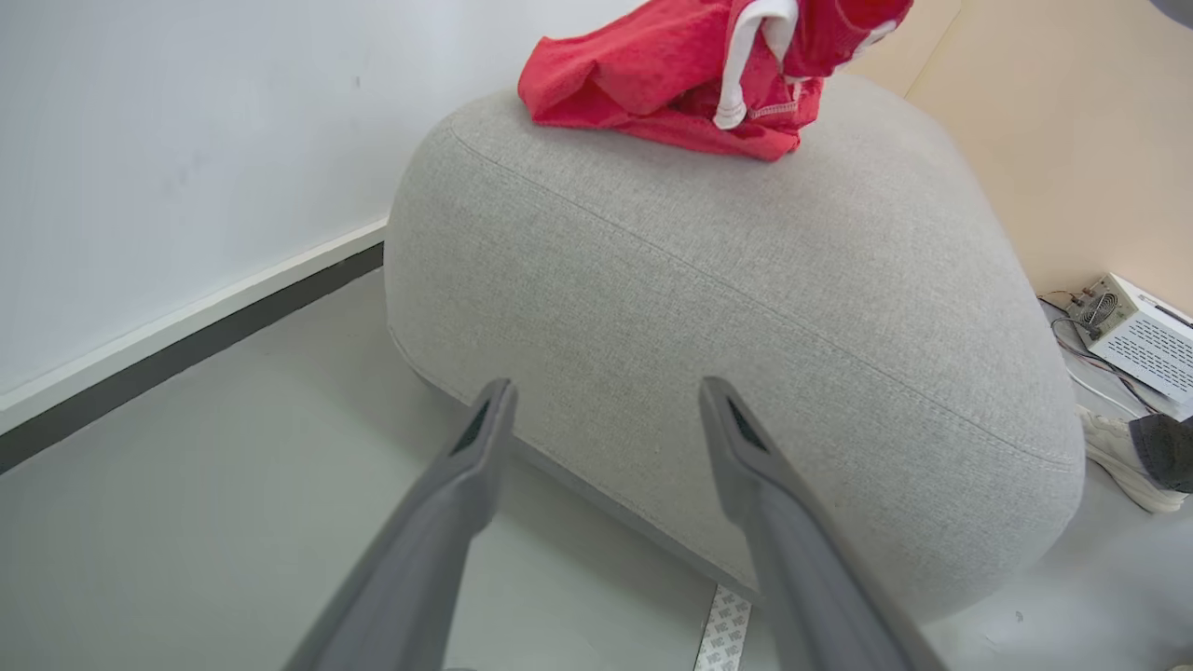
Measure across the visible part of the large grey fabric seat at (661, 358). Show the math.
Physical size ≈ 50.5 cm
Edge pixels: (418, 371), (1050, 338)
Size in pixels = √((1050 − 418)² + (371 − 338)²) = 633 px
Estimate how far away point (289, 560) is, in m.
0.387
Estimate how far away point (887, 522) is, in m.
0.289
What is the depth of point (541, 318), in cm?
32.5
